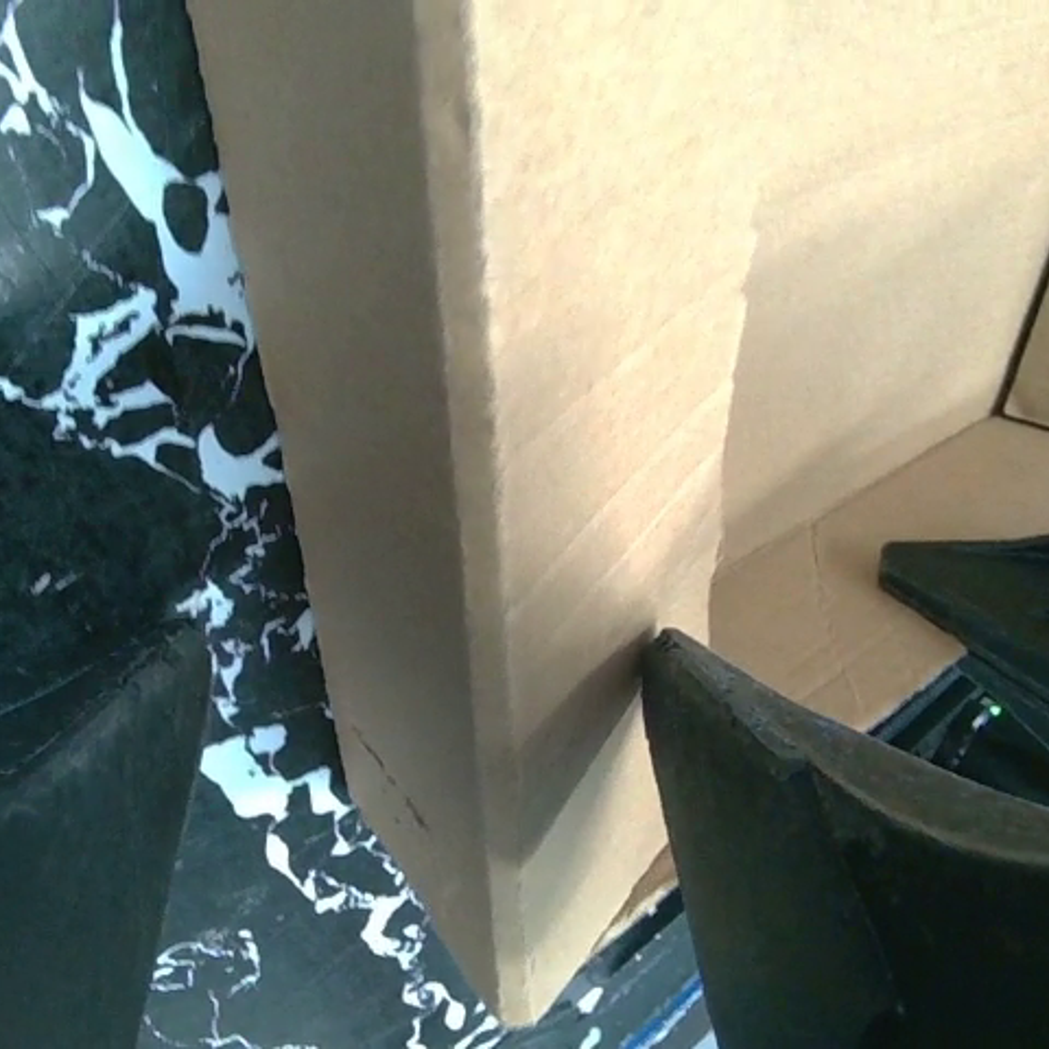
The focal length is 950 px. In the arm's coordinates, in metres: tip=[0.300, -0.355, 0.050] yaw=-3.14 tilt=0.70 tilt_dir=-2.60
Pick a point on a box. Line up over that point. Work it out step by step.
Box: at (650, 234)
Where the gripper would land: (422, 645)
Error right in the picture ~ 0.009 m
Error up in the picture ~ 0.068 m
Picture right, in the arm's axes = (cos(yaw), sin(yaw)) = (cos(-3.14), sin(-3.14)) = (-1.000, -0.002)
Picture up, in the arm's axes = (-sin(yaw), cos(yaw)) = (0.002, -1.000)
Move = error right * picture right + error up * picture up = 0.009 * (-1.000, -0.002) + 0.068 * (0.002, -1.000) = (-0.009, -0.068) m
New position = tip + move = (0.300, -0.355) + (-0.009, -0.068) = (0.291, -0.423) m
Distance to move = sqrt((-0.009)**2 + (-0.068)**2) = 0.069 m
Lined up to begin with (within 0.02 m)? 0.069 >= 0.02, so no
